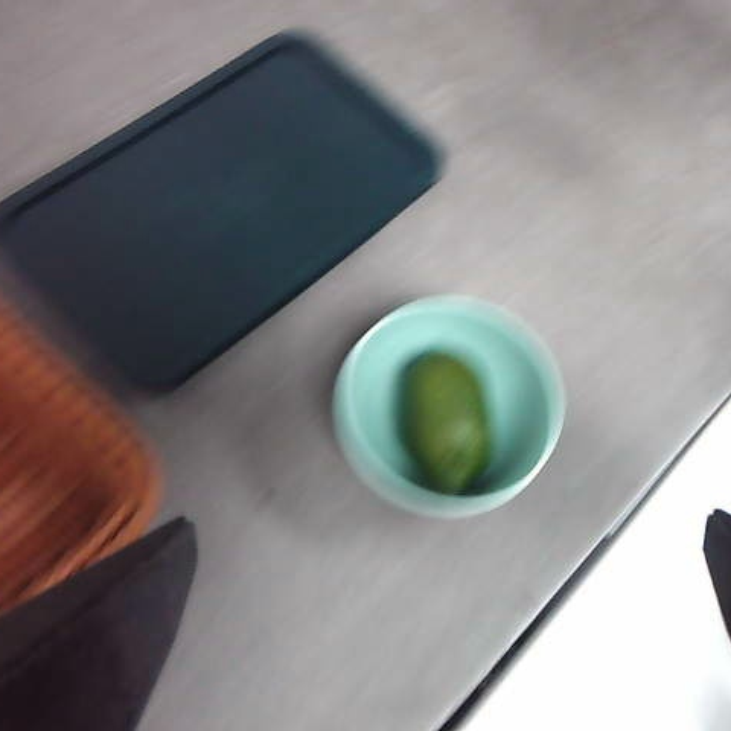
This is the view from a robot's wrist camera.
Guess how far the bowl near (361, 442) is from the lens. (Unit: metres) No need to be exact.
0.37 metres

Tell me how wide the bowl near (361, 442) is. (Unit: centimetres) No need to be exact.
13 centimetres

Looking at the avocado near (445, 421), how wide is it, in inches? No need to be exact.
2 inches

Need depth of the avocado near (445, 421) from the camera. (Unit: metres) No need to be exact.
0.38 metres

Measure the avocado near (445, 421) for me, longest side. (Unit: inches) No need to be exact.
3 inches

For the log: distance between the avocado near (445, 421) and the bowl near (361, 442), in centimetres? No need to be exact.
5 centimetres

